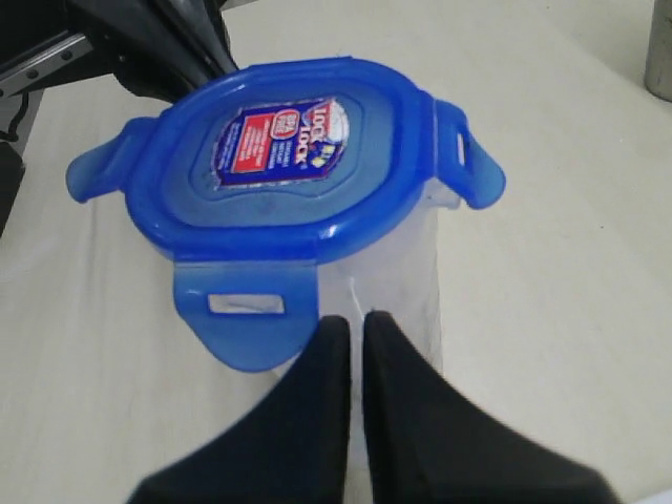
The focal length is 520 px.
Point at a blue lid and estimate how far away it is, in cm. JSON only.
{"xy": [280, 168], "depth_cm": 13.6}
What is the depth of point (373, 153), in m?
0.13
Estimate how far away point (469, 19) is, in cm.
53.6
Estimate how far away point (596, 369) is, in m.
0.27
